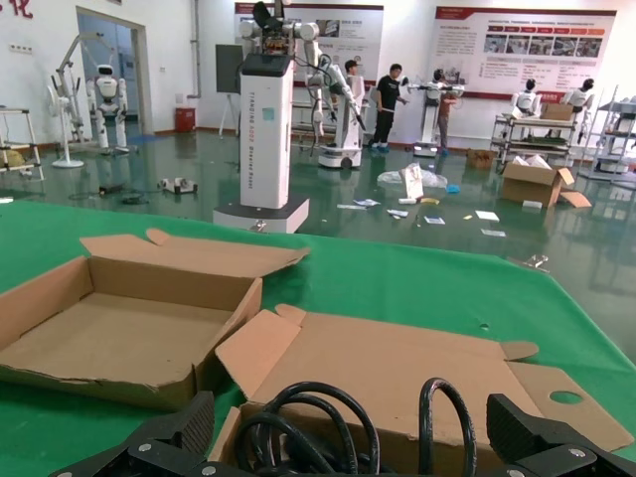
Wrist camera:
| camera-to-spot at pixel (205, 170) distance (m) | 5.0 |
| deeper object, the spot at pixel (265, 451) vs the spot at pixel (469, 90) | spot at pixel (469, 90) |
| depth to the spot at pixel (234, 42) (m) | 6.4 |
